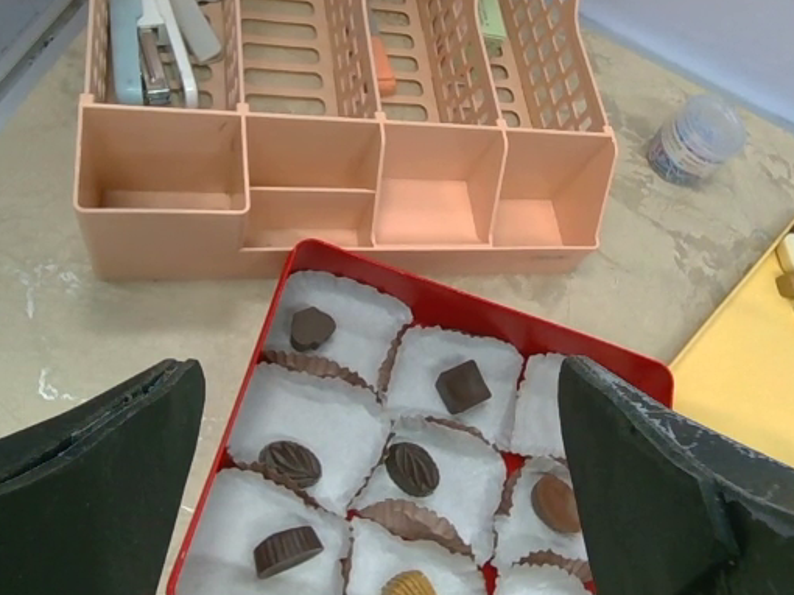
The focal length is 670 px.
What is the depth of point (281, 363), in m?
0.39
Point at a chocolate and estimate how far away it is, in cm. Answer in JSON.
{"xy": [290, 545], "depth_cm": 34.9}
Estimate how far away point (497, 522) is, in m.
0.39
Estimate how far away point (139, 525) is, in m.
0.11
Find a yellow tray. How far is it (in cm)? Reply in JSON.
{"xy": [776, 385], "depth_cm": 50.9}
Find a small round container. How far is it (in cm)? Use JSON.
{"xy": [698, 140], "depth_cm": 54.0}
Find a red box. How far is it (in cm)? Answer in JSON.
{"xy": [450, 309], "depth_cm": 41.4}
